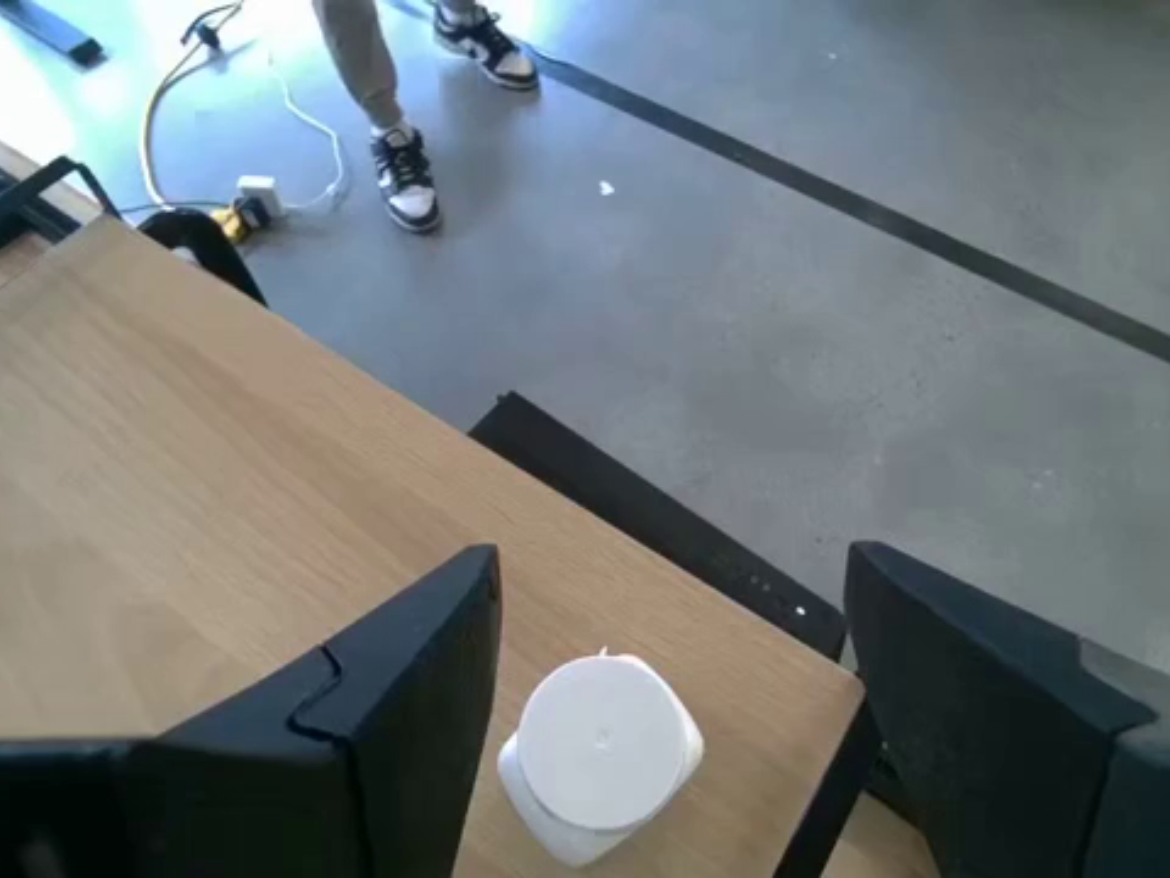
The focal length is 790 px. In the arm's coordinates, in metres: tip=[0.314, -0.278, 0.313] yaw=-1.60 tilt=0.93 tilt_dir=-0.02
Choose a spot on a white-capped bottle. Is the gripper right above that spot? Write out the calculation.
White-capped bottle: pixel (600, 745)
Spot straight below the gripper: (659, 724)
Gap right in the picture ≈ -0.013 m
Gap up in the picture ≈ -0.004 m
Picture right, in the arm's axes = (cos(yaw), sin(yaw)) = (cos(-1.60), sin(-1.60)) = (-0.029, -1.000)
Picture up, in the arm's axes = (-sin(yaw), cos(yaw)) = (1.000, -0.029)
Move = gap right × picture right + gap up × picture up = -0.013 × (-0.029, -1.000) + (-0.004) × (1.000, -0.029) = (-0.004, 0.013) m
Target = tip + move = (0.314, -0.278) + (-0.004, 0.013) = (0.310, -0.265) m
Distance to move = √((-0.004)² + 0.013²) = 0.014 m
Lined up (within 0.02 m)? 0.014 < 0.02, so yes
